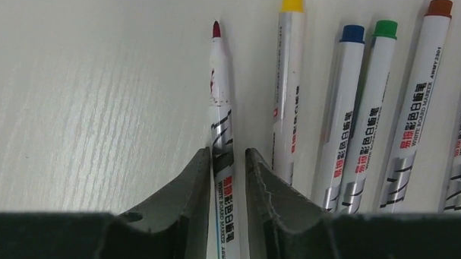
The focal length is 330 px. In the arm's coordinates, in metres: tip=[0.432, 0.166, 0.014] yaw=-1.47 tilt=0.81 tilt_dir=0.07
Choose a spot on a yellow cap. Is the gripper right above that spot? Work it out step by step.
Yellow cap: at (292, 0)
Spot straight below the gripper: (227, 154)
Error right in the picture: about 0.028 m
Error up in the picture: about 0.068 m
Picture right, in the arm's axes = (cos(yaw), sin(yaw)) = (cos(-1.47), sin(-1.47)) = (0.101, -0.995)
Picture up, in the arm's axes = (-sin(yaw), cos(yaw)) = (0.995, 0.101)
Move = error right * picture right + error up * picture up = 0.028 * (0.101, -0.995) + 0.068 * (0.995, 0.101) = (0.070, -0.021) m
Goal = tip + move = (0.432, 0.166) + (0.070, -0.021) = (0.502, 0.145) m
Length of the move = sqrt(0.070^2 + (-0.021)^2) = 0.073 m
Lined up (within 0.02 m)? 0.073 >= 0.02, so no
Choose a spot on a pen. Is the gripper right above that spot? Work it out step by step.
Pen: at (435, 25)
Spot straight below the gripper: (227, 154)
Error right in the picture: about 0.089 m
Error up in the picture: about 0.057 m
Picture right, in the arm's axes = (cos(yaw), sin(yaw)) = (cos(-1.47), sin(-1.47)) = (0.101, -0.995)
Picture up, in the arm's axes = (-sin(yaw), cos(yaw)) = (0.995, 0.101)
Move = error right * picture right + error up * picture up = 0.089 * (0.101, -0.995) + 0.057 * (0.995, 0.101) = (0.066, -0.083) m
Goal = tip + move = (0.432, 0.166) + (0.066, -0.083) = (0.498, 0.083) m
Length of the move = sqrt(0.066^2 + (-0.083)^2) = 0.106 m
Lined up (within 0.02 m)? 0.106 >= 0.02, so no
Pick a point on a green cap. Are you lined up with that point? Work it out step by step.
Green cap: at (386, 25)
Spot straight below the gripper: (227, 154)
Error right in the picture: about 0.068 m
Error up in the picture: about 0.057 m
Picture right, in the arm's axes = (cos(yaw), sin(yaw)) = (cos(-1.47), sin(-1.47)) = (0.101, -0.995)
Picture up, in the arm's axes = (-sin(yaw), cos(yaw)) = (0.995, 0.101)
Move = error right * picture right + error up * picture up = 0.068 * (0.101, -0.995) + 0.057 * (0.995, 0.101) = (0.064, -0.062) m
Goal = tip + move = (0.432, 0.166) + (0.064, -0.062) = (0.496, 0.104) m
Length of the move = sqrt(0.064^2 + (-0.062)^2) = 0.089 m
Lined up (within 0.02 m)? 0.089 >= 0.02, so no
